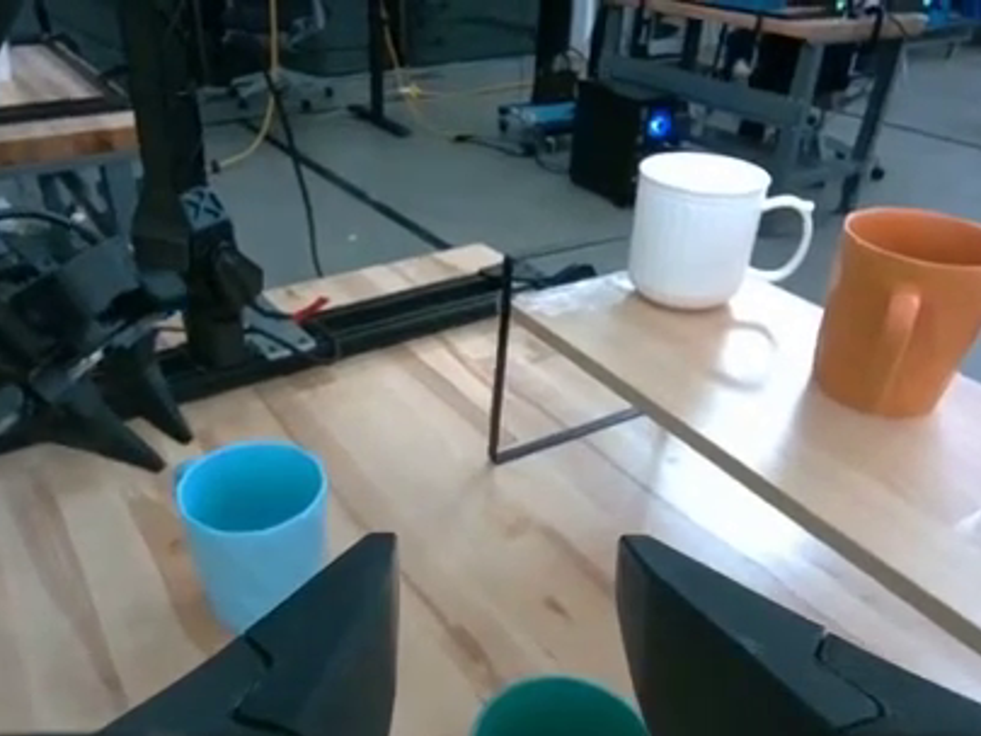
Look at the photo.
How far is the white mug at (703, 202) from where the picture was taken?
roughly 503mm
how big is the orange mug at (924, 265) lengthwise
roughly 121mm
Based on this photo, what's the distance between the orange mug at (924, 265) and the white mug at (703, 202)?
roughly 151mm
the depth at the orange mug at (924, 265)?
roughly 389mm
